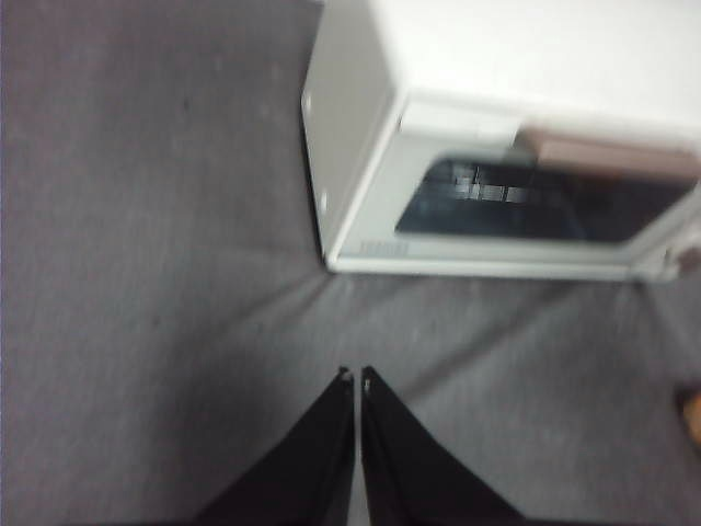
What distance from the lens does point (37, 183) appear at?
39.2 centimetres

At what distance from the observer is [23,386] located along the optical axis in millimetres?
308

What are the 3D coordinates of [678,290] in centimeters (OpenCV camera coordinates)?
(34.9, 3.0, 54.5)

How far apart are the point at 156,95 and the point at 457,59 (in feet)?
1.07

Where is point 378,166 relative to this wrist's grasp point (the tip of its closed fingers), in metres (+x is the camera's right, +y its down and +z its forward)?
(0.011, -0.090, 0.184)

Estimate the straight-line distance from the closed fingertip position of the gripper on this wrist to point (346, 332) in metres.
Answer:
0.27

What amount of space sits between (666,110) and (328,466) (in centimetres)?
34.5

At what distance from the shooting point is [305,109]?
18.49 inches

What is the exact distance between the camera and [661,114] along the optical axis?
317 mm

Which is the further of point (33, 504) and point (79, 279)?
point (79, 279)

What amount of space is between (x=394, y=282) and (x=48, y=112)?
0.34 m

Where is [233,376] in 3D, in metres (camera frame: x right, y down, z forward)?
(-0.087, 0.079, 0.348)

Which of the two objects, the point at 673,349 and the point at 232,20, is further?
the point at 232,20

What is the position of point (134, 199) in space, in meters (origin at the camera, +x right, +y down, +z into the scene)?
(-0.184, -0.052, 0.409)

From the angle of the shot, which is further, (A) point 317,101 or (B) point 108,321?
(A) point 317,101

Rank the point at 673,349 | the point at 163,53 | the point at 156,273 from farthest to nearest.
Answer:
1. the point at 163,53
2. the point at 673,349
3. the point at 156,273

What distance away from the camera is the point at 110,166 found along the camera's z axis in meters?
0.42

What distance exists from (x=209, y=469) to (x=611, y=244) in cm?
38.1

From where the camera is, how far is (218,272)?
1.290 feet

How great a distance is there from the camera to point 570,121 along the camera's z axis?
295 millimetres

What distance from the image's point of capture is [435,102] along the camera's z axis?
0.27m

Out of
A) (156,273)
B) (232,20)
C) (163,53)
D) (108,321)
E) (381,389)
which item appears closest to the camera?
(381,389)

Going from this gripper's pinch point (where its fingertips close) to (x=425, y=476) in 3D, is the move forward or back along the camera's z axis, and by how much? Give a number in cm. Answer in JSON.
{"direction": "back", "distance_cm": 4.9}

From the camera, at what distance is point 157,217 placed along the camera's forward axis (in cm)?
40.6

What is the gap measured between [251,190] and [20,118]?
0.656 feet

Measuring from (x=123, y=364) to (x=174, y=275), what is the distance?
0.08 metres

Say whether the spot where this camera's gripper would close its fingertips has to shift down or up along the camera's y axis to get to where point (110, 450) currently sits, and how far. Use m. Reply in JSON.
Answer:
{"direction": "down", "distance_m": 0.083}
